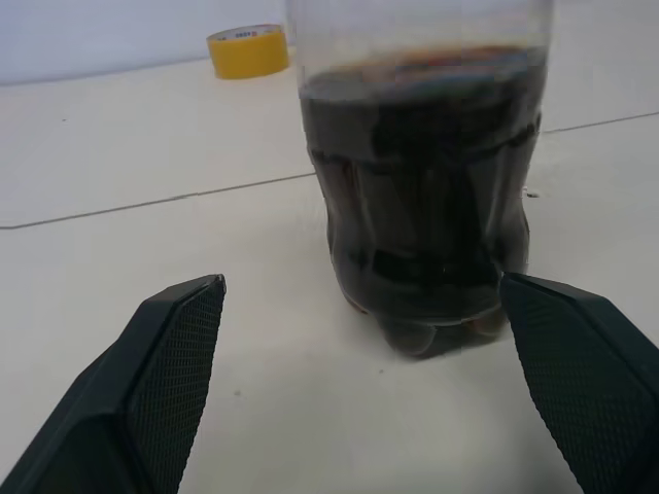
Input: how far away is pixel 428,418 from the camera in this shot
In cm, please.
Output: I'd say 11.0 cm.
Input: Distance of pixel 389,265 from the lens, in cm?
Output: 11.2 cm.
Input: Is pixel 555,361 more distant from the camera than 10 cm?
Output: nope
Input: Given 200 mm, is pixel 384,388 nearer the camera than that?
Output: yep
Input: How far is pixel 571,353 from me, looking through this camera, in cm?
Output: Around 7.3 cm.
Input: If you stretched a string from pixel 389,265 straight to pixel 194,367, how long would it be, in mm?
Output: approx 57 mm
